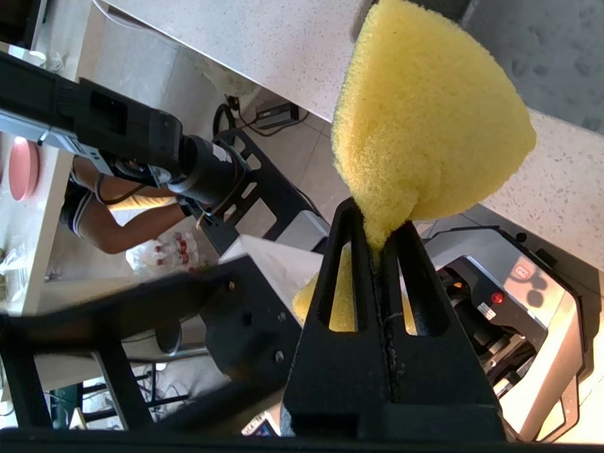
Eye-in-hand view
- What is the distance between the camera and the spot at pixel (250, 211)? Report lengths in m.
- 0.619 m.
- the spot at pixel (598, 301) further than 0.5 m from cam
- Yep.
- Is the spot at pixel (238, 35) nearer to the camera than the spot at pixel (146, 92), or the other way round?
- The spot at pixel (238, 35).
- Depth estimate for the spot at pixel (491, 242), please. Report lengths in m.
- 0.991 m.
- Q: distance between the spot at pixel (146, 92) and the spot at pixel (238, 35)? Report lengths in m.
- 2.089 m.
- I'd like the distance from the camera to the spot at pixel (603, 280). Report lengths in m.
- 1.019 m.
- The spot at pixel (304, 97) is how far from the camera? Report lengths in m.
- 0.559 m.
